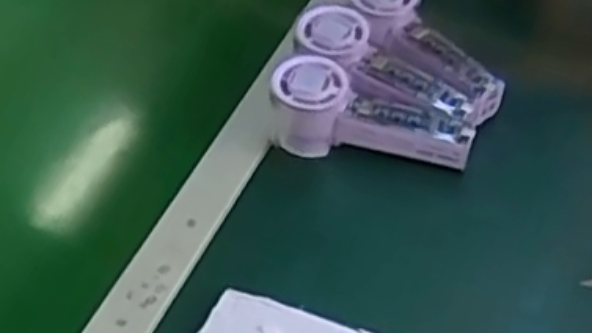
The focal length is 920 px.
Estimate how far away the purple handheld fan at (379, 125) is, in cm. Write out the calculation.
Opposite edges: (271, 113), (473, 130)
Real size ≈ 14.8 cm
Apparent size = √((473 − 271)² + (130 − 113)²) = 203 px
Depth = focal length × real size ÷ apparent size = 920 × 14.8 ÷ 203 = 67.1 cm
